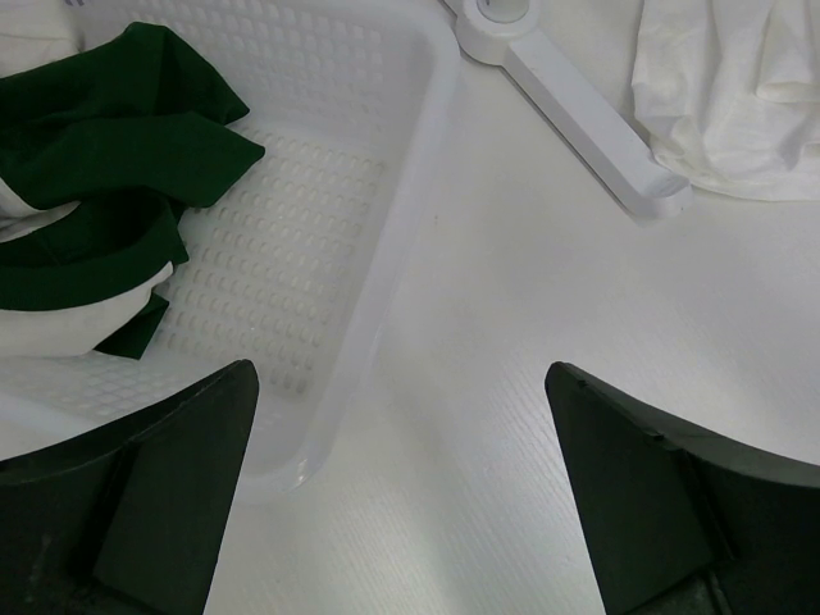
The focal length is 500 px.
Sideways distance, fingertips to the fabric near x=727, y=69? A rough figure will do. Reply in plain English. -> Roughly 224 mm right.
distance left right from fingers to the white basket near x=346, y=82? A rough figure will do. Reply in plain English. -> Roughly 41 mm left for the white basket near x=346, y=82.
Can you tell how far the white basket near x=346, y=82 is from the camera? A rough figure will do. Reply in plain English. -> Depth: 313 mm.
